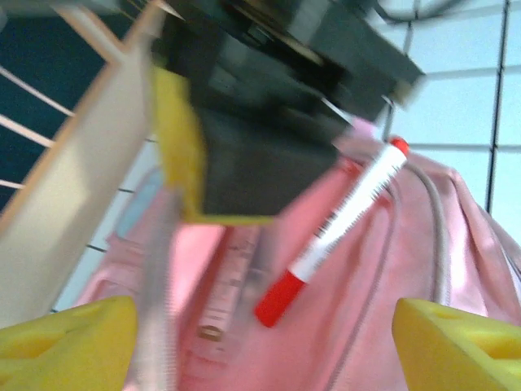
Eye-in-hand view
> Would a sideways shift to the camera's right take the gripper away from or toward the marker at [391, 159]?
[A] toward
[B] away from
[A]
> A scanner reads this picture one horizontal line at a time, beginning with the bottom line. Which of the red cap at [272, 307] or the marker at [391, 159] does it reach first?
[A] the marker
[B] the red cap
[B]
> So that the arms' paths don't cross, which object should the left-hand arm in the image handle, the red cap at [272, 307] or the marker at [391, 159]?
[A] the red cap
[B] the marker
[A]
